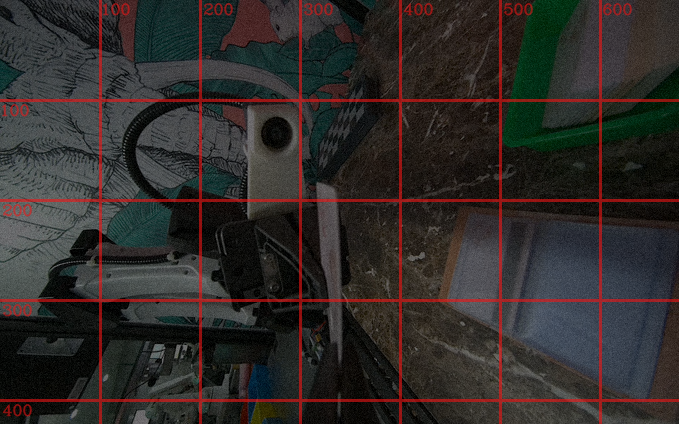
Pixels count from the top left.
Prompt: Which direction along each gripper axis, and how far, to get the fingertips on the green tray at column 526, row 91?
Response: Right 6.6 in / up 3.5 in / forward 6.7 in

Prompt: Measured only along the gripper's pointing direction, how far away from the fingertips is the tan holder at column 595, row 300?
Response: 2.2 in

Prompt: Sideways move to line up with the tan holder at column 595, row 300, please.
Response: Right 6.9 in

